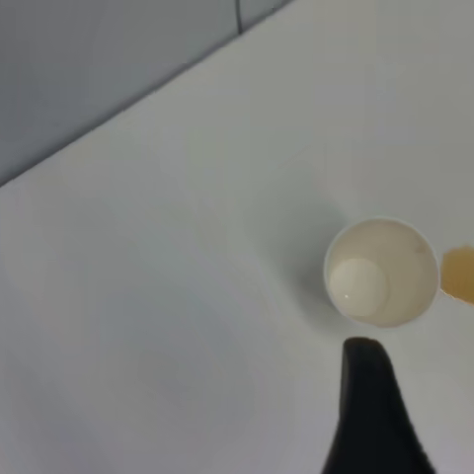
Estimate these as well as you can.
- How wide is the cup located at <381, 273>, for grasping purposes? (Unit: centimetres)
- Around 10.3 cm
